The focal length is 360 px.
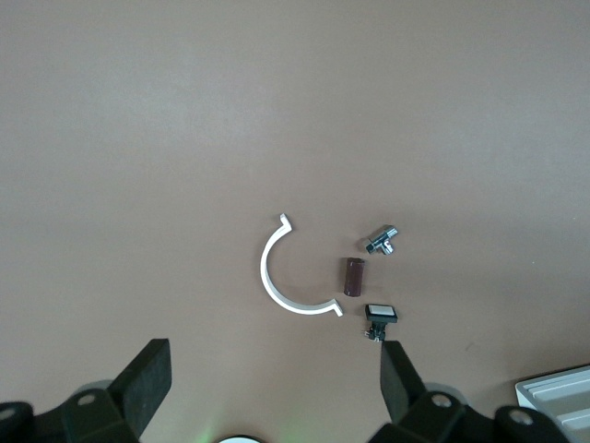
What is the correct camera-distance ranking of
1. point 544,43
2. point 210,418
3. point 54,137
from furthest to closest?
point 210,418 → point 54,137 → point 544,43

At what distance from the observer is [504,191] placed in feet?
1.93

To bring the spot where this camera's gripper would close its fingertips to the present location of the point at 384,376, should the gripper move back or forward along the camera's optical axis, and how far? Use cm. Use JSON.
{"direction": "back", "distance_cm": 2.3}

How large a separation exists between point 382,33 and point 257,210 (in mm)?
339

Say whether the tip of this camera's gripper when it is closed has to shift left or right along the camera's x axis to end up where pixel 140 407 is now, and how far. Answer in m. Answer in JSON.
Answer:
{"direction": "left", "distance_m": 0.045}

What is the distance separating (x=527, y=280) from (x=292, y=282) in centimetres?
40.8

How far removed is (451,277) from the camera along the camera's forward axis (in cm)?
61.7

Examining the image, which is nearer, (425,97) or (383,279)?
(425,97)

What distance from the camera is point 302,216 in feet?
1.98

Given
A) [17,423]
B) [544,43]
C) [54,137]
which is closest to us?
[17,423]

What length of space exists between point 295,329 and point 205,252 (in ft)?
0.69

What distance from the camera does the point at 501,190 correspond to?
0.59m

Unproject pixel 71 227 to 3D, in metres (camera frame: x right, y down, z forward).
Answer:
(-0.393, 0.004, 0.615)

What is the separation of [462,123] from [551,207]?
0.21m

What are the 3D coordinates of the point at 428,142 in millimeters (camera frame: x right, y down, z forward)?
(210, -134, 575)

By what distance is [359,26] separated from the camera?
0.54 metres

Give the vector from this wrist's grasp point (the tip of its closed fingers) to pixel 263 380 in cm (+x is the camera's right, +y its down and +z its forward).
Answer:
(-5.5, 22.7, 50.1)

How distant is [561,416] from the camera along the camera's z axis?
1.850 feet

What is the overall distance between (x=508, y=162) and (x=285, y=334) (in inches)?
18.78

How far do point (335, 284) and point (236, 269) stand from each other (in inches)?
6.84

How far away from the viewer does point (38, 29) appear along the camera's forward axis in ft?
1.82

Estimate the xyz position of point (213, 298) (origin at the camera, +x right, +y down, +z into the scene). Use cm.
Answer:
(-15.0, 13.0, 63.5)

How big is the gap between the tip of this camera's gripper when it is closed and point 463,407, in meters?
0.09

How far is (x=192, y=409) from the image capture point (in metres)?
0.68

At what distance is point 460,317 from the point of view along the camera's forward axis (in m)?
0.63

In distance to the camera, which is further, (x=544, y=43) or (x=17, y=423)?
(x=544, y=43)
